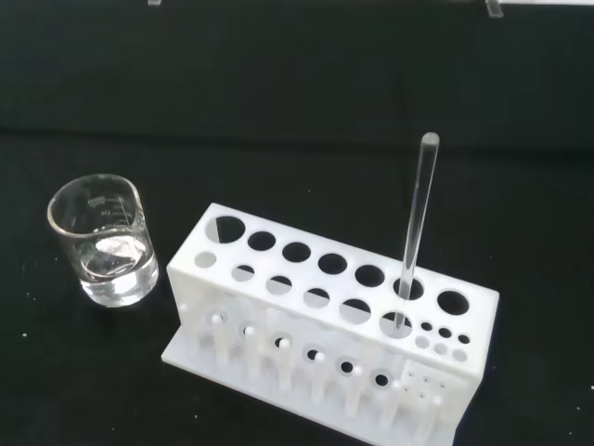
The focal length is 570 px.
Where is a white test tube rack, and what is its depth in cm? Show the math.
Position in the image: (334, 321)
Opposite edges: (171, 285), (481, 382)
Size in the image = √((481 − 171)² + (382 − 285)²) = 325 px
True size ≈ 22.7 cm
Distance from the camera = focal length × true size ÷ size in the image = 570 × 22.7 ÷ 325 = 39.8 cm
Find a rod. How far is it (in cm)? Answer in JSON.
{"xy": [415, 233], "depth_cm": 32.2}
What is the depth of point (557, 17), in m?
0.827
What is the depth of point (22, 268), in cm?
51.8
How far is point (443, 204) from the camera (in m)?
0.574
